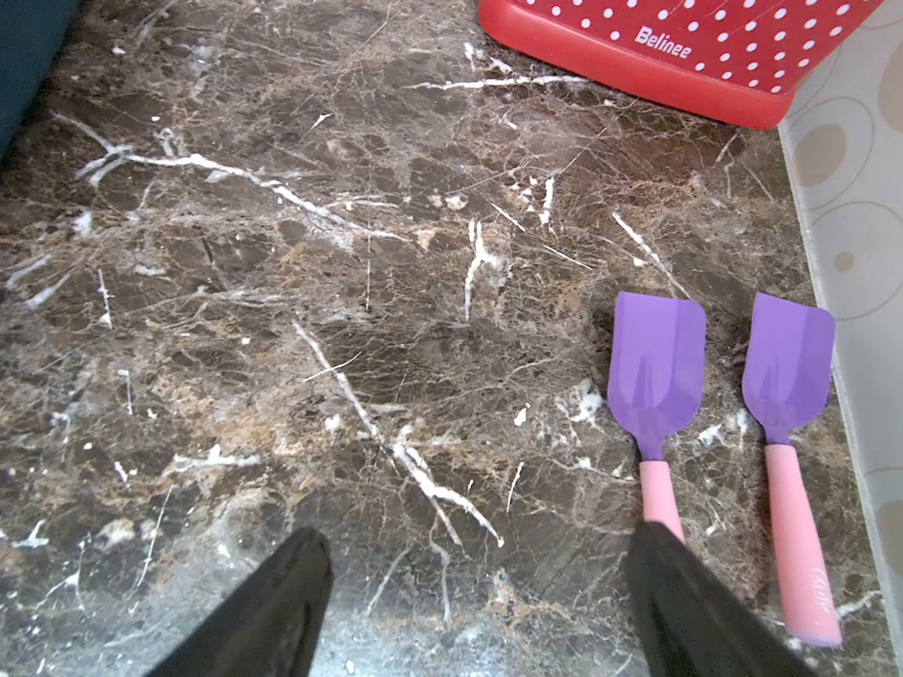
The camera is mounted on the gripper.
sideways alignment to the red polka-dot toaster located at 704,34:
16.1 centimeters right.
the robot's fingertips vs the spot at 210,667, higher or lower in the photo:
Higher.
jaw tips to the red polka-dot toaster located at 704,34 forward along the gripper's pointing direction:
28.8 centimeters.
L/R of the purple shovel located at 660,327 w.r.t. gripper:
Right.
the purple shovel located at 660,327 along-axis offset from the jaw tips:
17.3 centimeters.
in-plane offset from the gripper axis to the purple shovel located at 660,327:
11.7 centimeters right, then 3.8 centimeters down.
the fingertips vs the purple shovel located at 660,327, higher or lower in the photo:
Lower.
